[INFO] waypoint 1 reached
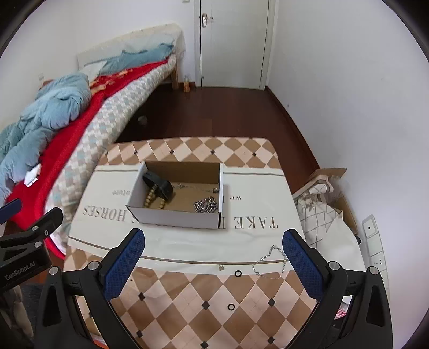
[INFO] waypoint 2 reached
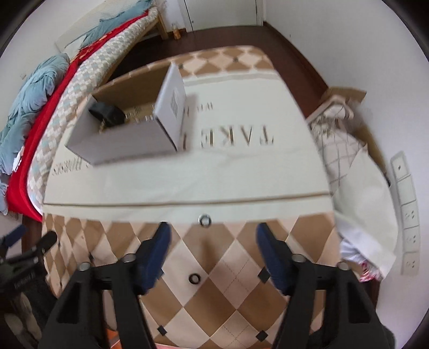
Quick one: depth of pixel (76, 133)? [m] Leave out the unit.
0.197

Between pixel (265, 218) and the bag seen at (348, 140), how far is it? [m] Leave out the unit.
0.588

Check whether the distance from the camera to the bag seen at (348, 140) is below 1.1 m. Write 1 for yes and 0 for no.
1

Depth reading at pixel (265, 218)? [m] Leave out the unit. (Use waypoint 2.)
0.173

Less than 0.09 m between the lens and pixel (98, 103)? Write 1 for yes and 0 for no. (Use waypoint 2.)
0

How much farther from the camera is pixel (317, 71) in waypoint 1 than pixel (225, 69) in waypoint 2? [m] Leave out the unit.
0.542

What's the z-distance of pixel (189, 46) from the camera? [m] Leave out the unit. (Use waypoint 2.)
1.181

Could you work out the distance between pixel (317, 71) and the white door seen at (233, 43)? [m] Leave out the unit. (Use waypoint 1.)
1.203

